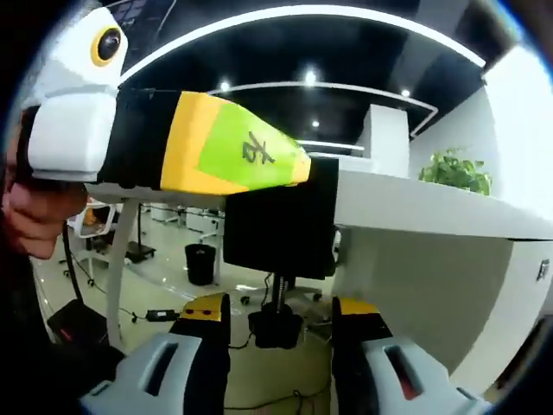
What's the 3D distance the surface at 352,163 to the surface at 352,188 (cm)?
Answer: 88.8 cm
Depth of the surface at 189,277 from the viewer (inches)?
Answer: 50.3 in
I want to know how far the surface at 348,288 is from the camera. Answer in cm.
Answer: 73.8 cm
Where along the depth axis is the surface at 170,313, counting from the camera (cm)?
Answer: 77.6 cm
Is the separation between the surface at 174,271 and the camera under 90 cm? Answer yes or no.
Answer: No
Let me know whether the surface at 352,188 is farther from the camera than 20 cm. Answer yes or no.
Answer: No
